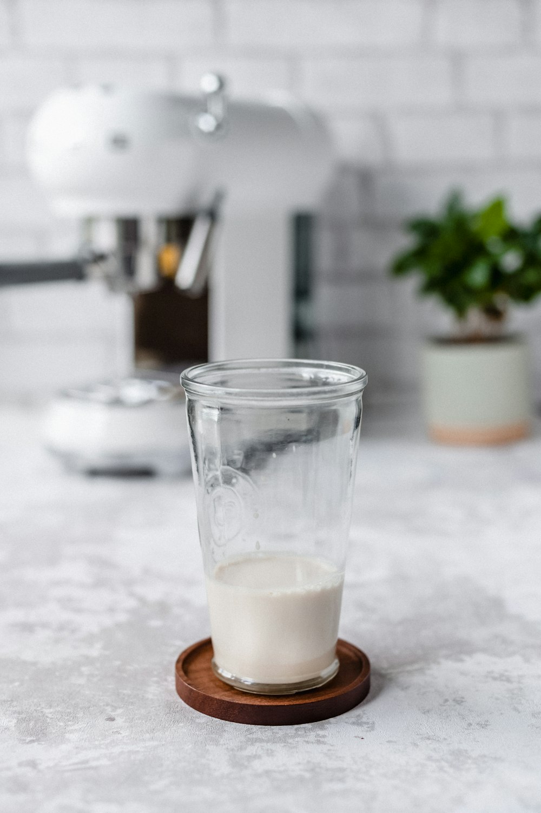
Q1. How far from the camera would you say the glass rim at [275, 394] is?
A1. about 751 mm

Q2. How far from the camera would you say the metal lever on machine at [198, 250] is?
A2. about 1135 mm

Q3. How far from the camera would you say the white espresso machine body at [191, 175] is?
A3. about 1127 mm

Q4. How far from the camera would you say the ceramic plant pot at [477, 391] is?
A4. about 1298 mm

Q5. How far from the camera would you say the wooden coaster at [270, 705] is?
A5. about 748 mm

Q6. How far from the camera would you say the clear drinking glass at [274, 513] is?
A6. about 765 mm

